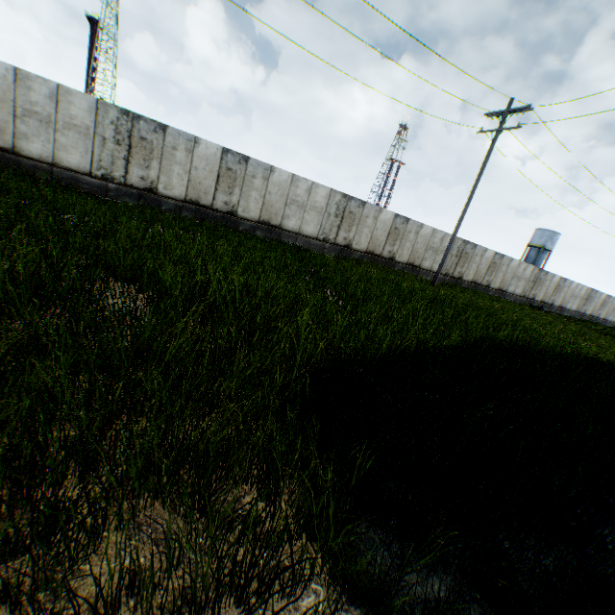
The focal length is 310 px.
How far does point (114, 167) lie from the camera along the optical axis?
1304cm

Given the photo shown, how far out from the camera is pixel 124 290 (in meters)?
4.55

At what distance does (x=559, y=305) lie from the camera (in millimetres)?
32062

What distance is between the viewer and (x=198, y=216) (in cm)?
1502

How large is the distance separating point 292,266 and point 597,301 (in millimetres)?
42241

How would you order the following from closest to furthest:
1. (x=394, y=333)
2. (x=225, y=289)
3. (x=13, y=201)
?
1. (x=225, y=289)
2. (x=394, y=333)
3. (x=13, y=201)

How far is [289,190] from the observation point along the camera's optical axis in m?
16.4

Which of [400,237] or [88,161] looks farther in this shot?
[400,237]

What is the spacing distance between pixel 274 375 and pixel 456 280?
2464 centimetres

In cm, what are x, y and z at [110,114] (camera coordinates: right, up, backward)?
(-790, 775, -1237)

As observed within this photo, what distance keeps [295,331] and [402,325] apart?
291 cm

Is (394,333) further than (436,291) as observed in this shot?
No

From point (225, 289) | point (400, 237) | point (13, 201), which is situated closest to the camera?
point (225, 289)

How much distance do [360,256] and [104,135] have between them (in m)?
14.2

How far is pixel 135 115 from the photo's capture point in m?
12.7

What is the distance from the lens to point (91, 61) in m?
62.1

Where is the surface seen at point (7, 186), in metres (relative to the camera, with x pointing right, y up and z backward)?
(-8.77, 3.52, -8.98)

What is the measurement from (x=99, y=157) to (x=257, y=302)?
1244 centimetres

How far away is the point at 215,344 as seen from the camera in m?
3.24

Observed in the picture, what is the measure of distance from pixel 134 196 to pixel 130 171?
40.1 inches

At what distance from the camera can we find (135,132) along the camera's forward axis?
42.3 ft

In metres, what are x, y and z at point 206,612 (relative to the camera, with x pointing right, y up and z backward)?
(-0.48, -1.44, -1.45)

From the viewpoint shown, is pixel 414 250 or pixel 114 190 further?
pixel 414 250
